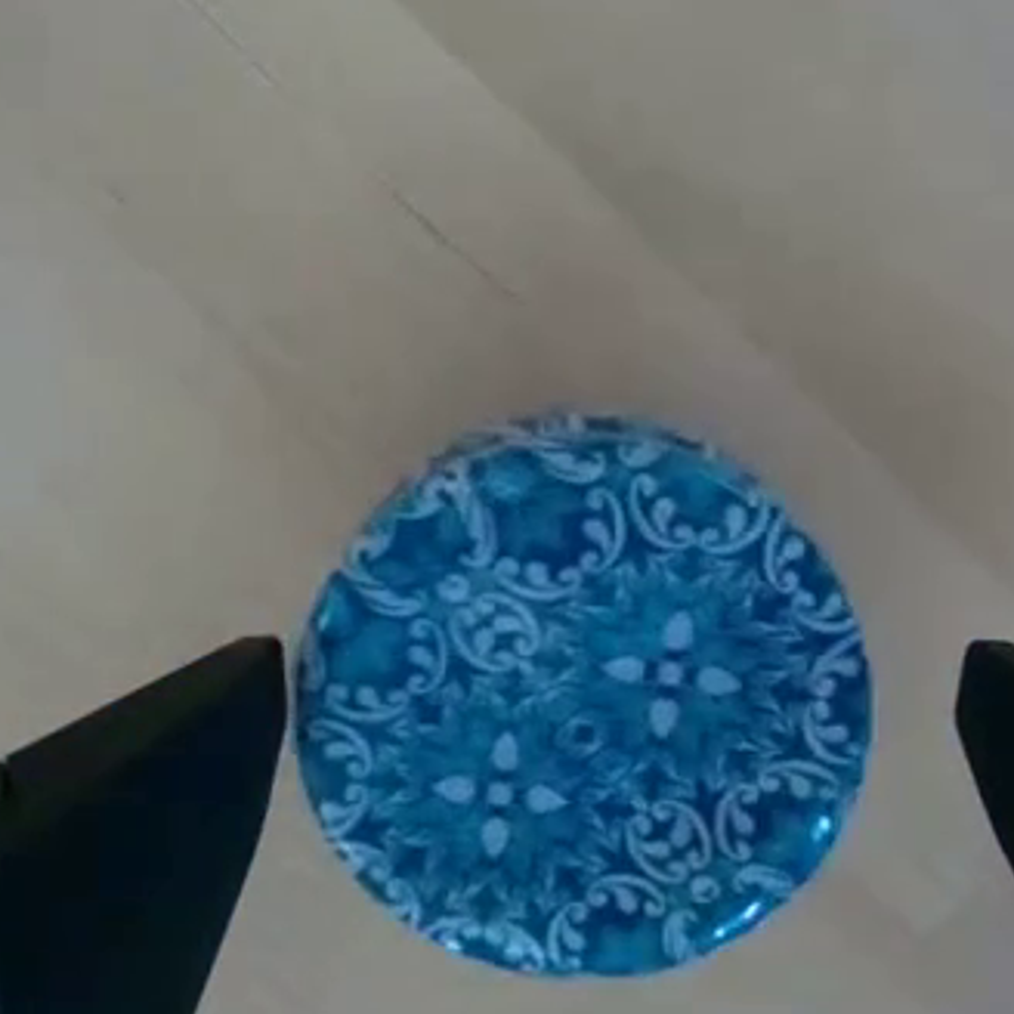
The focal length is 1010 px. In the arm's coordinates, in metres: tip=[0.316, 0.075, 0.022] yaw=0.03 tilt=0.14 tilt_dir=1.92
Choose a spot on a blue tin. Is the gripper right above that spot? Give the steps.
Blue tin: pixel (592, 687)
Where the gripper would land: (637, 685)
Offset right in the image ≈ -0.005 m
Offset up in the image ≈ 0.002 m
Image right, in the arm's axes = (cos(yaw), sin(yaw)) = (cos(0.03), sin(0.03)) = (1.000, 0.030)
Image up, in the arm's axes = (-sin(yaw), cos(yaw)) = (-0.030, 1.000)
Move = offset right × image right + offset up × image up = -0.005 × (1.000, 0.030) + 0.002 × (-0.030, 1.000) = (-0.005, 0.002) m
Goal = tip + move = (0.316, 0.075) + (-0.005, 0.002) = (0.311, 0.077) m
Distance to move = √((-0.005)² + 0.002²) = 0.005 m
Lined up (within 0.02 m)? 0.005 < 0.02, so yes
